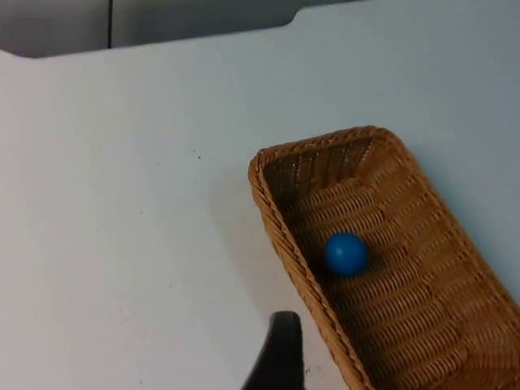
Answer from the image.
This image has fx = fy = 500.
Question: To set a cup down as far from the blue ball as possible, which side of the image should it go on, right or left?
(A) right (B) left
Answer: (B) left

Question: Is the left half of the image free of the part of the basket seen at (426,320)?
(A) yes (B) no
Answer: (A) yes

